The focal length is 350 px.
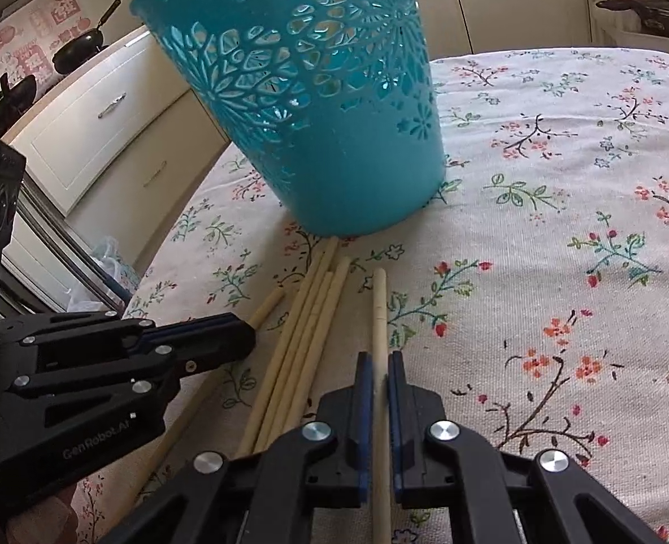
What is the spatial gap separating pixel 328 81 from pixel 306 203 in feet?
0.221

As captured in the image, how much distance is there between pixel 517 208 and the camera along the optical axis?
149 millimetres

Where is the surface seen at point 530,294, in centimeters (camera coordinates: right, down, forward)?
(7.6, 0.9, 12.0)

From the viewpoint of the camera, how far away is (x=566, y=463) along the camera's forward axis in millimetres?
55

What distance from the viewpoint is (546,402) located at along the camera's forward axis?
9.3cm

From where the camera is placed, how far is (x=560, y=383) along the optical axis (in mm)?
94

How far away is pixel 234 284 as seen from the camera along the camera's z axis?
0.660ft

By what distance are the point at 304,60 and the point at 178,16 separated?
5.2 centimetres

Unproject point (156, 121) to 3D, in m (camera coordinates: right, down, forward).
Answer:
(-0.710, -0.576, 1.137)

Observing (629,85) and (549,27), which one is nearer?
(629,85)

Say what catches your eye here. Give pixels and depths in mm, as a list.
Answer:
- tall teal cut-out basket [314,99]: 119 mm

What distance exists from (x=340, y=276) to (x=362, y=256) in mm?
16

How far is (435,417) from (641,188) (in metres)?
0.156

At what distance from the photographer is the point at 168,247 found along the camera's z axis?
0.869ft

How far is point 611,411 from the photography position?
0.079m

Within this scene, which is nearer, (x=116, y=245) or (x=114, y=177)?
(x=116, y=245)

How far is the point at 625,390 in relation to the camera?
0.262 feet
